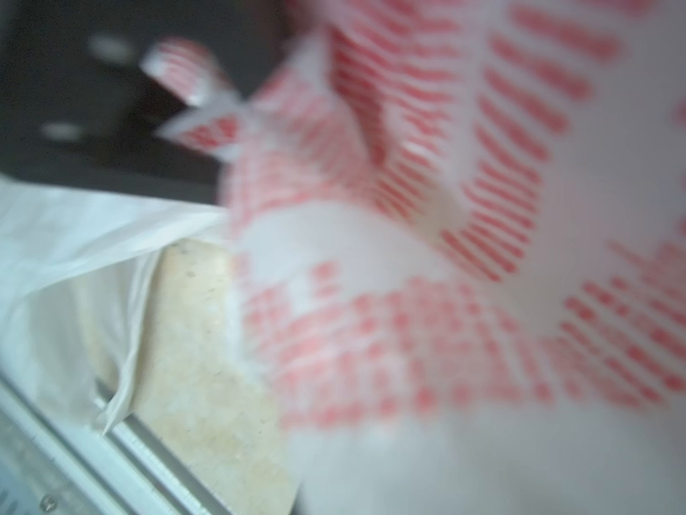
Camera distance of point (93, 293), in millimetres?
About 157 millimetres.
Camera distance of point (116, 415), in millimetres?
About 163 millimetres.
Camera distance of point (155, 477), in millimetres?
About 166 millimetres.
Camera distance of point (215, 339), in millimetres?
About 151 millimetres.
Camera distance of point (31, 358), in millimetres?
About 165 millimetres.
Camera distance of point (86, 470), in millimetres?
About 172 millimetres.
